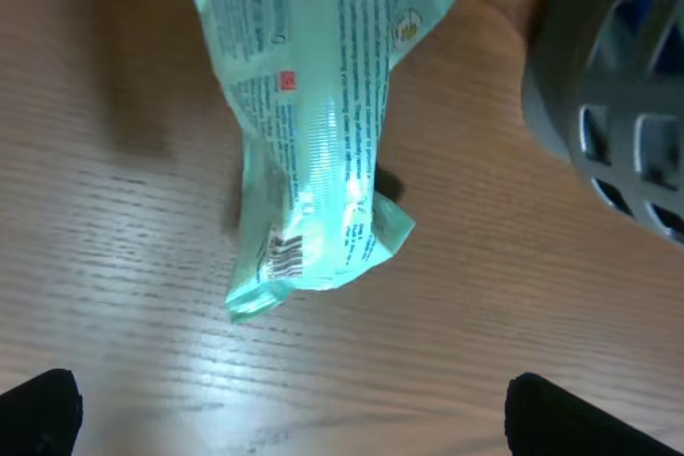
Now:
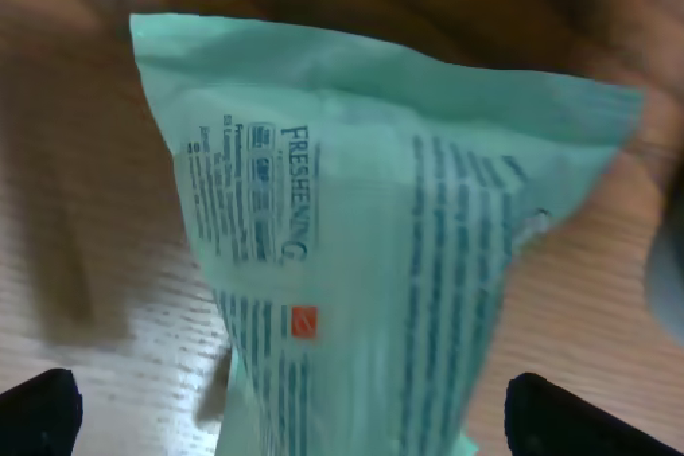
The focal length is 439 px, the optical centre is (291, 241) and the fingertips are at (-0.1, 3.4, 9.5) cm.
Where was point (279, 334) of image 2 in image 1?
[274, 91]
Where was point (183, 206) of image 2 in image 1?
[211, 37]
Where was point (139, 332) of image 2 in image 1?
[179, 157]
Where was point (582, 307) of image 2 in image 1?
[480, 127]
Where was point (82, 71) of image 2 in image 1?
out of view
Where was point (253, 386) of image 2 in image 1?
[261, 132]
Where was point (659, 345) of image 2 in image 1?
[540, 158]
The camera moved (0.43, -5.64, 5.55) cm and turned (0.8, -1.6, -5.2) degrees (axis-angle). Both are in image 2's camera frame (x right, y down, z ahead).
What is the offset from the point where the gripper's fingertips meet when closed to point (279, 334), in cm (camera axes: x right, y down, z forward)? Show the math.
In image 1: (274, 91)
Lens distortion: small
Without the rotation = (274, 91) rotated by (-0.8, 1.6, 5.2) degrees = (300, 97)
Shift in y = 97 - 334 = -237 px
Pixels from centre = 97 - 241 = -144 px
Depth = (focal length × move down - pixels from centre × move ahead) / shift = (439 × (-5.64) - (-144) × 5.55) / (-237) = (-2475.96 - (-799.2)) / (-237) = -1676.76 / (-237) = 7.1 cm
Right of the camera = (x - centre x) × depth / focal length = (279 - 291) × 7.1 / 439 = -0.2 cm
Down from the camera = (y - centre y) × depth / focal length = (334 - 241) × 7.1 / 439 = 1.5 cm
From the fingertips = (right, down, depth) - fingertips = (-0.2, 1.5, 7.1) - (-0.1, 3.4, 9.5) = (-0.1, -1.9, -2.4) cm
Would the fingertips close on that exact spot? no
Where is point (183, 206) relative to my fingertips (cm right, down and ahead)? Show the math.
In image 1: (211, 37)
Lens distortion: small
Without the rotation = (211, 37) rotated by (-0.8, 1.6, 5.2) degrees = (242, 39)
Shift in y = 39 - 206 = -167 px
Pixels from centre = 39 - 241 = -202 px
Depth = (focal length × move down - pixels from centre × move ahead) / shift = (439 × (-5.64) - (-202) × 5.55) / (-167) = (-2475.96 - (-1121.1)) / (-167) = -1354.86 / (-167) = 8.1 cm
Right of the camera = (x - centre x) × depth / focal length = (183 - 291) × 8.1 / 439 = -2.0 cm
Down from the camera = (y - centre y) × depth / focal length = (206 - 241) × 8.1 / 439 = -0.6 cm
From the fingertips = (right, down, depth) - fingertips = (-2.0, -0.6, 8.1) - (-0.1, 3.4, 9.5) = (-1.9, -4.0, -1.4) cm
Would the fingertips close on that exact spot? no
